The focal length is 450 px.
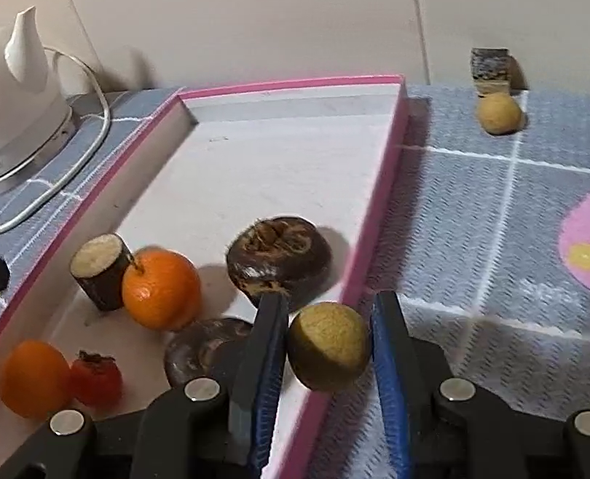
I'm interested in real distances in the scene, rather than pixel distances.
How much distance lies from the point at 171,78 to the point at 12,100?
17.5cm

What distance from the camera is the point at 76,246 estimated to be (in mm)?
270

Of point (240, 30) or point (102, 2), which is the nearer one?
point (240, 30)

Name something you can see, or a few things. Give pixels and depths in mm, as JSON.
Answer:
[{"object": "small round tan fruit", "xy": [327, 345], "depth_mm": 109}]

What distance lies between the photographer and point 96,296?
23.3 centimetres

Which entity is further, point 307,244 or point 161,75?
point 161,75

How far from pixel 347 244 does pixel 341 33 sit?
7.44 inches

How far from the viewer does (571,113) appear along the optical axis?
0.793 ft

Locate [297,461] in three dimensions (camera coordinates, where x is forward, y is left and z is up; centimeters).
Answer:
(14.3, 0.0, -7.8)

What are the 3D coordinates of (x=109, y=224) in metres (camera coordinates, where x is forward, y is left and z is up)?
(0.295, 0.129, 0.008)

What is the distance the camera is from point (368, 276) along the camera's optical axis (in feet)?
0.69

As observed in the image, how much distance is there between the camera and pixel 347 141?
28.5 cm

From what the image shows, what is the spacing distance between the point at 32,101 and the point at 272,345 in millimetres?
422

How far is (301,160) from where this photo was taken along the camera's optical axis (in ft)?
0.94

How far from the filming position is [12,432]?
197 millimetres

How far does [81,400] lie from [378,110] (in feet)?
0.81

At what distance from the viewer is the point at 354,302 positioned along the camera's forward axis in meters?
0.19

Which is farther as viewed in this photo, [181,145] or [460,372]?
[181,145]
